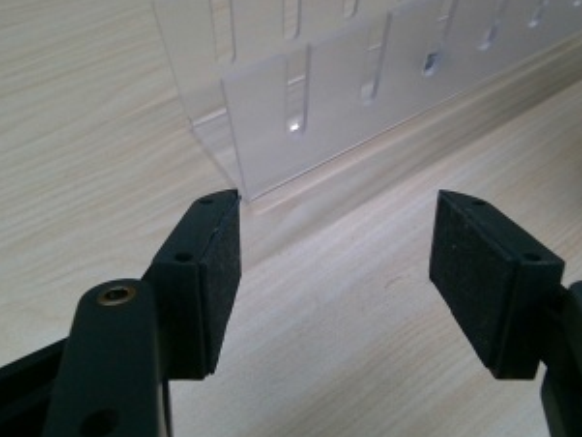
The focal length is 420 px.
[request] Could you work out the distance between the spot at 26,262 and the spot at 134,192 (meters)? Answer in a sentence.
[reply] From the spot at 26,262 to the spot at 134,192 it is 0.054 meters.
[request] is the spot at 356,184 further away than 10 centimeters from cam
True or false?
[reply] True.
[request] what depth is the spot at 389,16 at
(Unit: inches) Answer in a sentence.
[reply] The estimated depth of the spot at 389,16 from the camera is 6.4 inches.
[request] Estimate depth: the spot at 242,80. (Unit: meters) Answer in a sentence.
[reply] In camera coordinates, the spot at 242,80 has a depth of 0.146 meters.
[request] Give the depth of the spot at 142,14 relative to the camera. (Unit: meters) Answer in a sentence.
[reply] The distance from the camera to the spot at 142,14 is 0.301 meters.
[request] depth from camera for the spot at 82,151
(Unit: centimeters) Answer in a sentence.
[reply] The spot at 82,151 has a depth from the camera of 22.3 centimeters.
